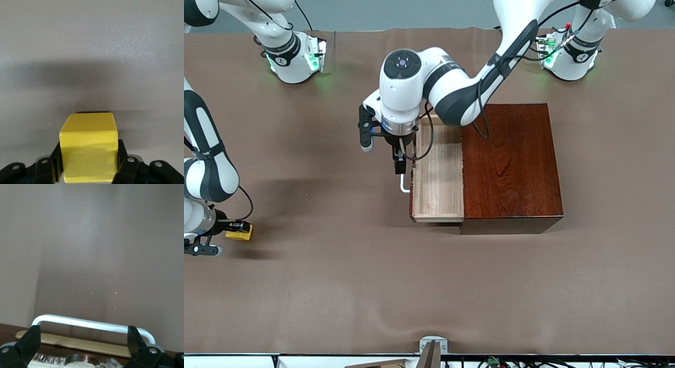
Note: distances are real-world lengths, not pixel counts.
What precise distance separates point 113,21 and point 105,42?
2.3 centimetres

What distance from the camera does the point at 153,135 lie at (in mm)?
170

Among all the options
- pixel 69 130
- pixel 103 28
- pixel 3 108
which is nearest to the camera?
pixel 69 130

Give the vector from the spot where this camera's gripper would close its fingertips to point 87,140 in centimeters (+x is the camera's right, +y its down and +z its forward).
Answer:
(-0.3, -2.0, -3.9)

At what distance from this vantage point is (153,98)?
0.162 meters

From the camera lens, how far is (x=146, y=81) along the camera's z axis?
0.522ft

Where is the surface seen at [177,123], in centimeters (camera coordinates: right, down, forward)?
(10.0, 3.7, 16.6)

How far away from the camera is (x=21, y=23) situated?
15.5cm

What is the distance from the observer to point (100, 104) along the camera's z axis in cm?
16.7

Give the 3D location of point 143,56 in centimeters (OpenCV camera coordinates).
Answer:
(5.4, -3.8, 15.4)

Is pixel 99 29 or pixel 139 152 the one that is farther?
pixel 139 152

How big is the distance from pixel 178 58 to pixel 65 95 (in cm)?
12.9

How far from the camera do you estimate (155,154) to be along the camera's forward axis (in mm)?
175

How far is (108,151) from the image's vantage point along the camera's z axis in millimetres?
126

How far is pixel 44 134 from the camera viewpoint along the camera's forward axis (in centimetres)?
17.7

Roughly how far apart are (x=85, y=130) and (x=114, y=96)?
0.181 feet

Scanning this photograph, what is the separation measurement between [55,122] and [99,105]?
0.055 meters

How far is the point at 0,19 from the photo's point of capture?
0.511 feet

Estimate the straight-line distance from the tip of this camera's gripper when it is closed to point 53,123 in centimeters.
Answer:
5.1

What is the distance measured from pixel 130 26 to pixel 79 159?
136mm

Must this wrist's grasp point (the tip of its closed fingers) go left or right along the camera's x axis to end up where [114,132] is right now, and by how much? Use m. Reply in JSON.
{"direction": "right", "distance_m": 0.019}

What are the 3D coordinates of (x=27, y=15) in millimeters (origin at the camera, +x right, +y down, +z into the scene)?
(-65, -77, 154)

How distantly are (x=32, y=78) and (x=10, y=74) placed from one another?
2.5cm

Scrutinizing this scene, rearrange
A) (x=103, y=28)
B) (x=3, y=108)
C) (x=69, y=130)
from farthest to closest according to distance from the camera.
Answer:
(x=3, y=108)
(x=103, y=28)
(x=69, y=130)

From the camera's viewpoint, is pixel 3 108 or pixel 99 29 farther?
pixel 3 108

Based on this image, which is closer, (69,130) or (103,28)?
(69,130)

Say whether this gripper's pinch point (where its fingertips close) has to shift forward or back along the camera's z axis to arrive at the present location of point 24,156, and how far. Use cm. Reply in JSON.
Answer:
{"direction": "forward", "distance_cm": 2.0}
